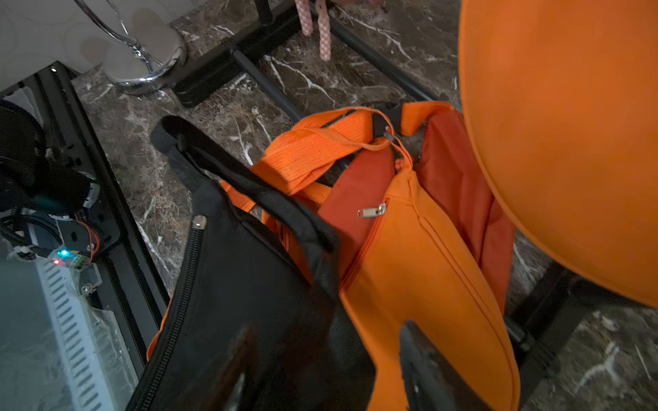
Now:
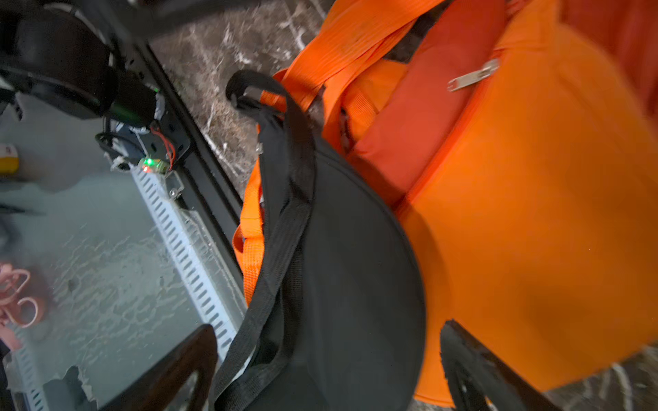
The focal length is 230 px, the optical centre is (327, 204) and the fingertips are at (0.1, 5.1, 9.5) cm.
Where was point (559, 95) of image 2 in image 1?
[423, 239]
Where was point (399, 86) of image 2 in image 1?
[324, 206]
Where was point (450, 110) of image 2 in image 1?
[359, 232]
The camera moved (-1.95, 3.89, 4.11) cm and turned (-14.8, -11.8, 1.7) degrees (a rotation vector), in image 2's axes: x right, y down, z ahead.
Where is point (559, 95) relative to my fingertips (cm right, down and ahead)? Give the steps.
Match in image 1: (423, 239)
Lens distortion: small, but non-square pixels can throw off triangulation
Depth ≈ 14.7 cm
Right of the camera ≈ 14.9 cm
Down from the camera ≈ -6.5 cm
Offset = (right, down, depth) - fingertips = (14.9, -6.5, 14.7) - (0.1, 5.1, 9.5) = (14.8, -11.6, 5.2) cm
Between the fingers? no
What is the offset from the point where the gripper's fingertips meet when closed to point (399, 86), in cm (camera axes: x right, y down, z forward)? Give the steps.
Match in image 1: (324, 206)
Lens distortion: small, but non-square pixels can throw off triangulation
Depth ≈ 20.9 cm
Right of the camera ≈ 6.5 cm
Down from the camera ≈ -10.0 cm
Offset = (right, down, depth) - fingertips = (6.5, -10.0, 20.9) - (0.1, 5.1, 9.5) = (6.4, -15.1, 11.4) cm
Between the fingers? no
